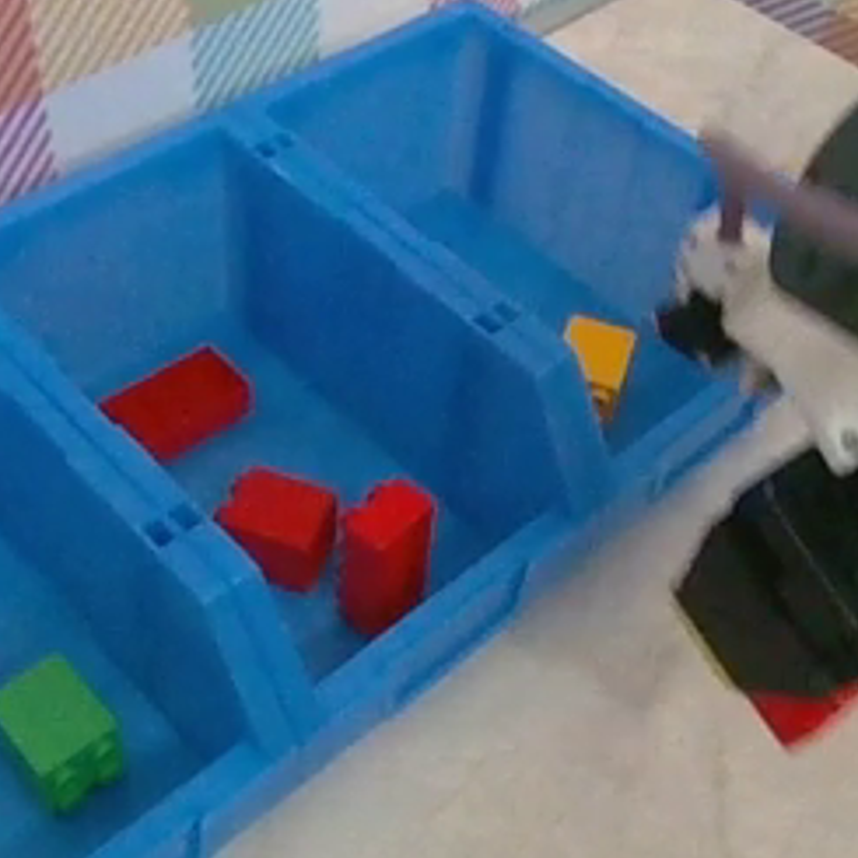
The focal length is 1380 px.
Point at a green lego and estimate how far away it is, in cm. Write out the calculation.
Location: (61, 726)
Edges: (22, 674), (99, 790)
Apparent size = √((99 - 22)² + (790 - 674)²) = 139 px
Physical size ≈ 5.0 cm
Distance from the camera = focal length · physical size / apparent size = 1380 · 5.0 / 139 = 49.6 cm
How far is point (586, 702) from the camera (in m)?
0.547
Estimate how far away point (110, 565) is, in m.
0.484
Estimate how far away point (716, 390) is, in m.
0.595
